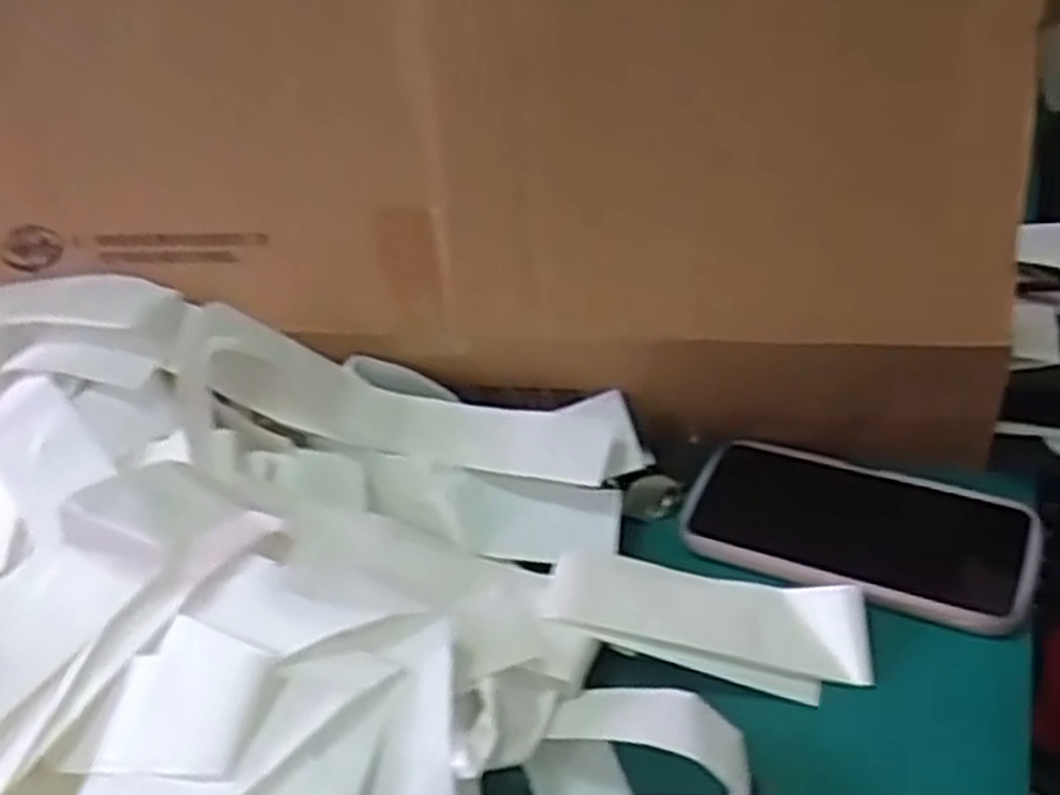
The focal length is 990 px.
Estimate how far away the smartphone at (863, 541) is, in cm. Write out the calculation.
Opposite edges: (689, 492), (1038, 578)
Actual size parallel to the image plane ~ 18.2 cm
Size in pixels = sqrt((1038 - 689)**2 + (578 - 492)**2) = 359 px
Distance from the camera = focal length * actual size / size in pixels = 990 * 18.2 / 359 = 50.2 cm
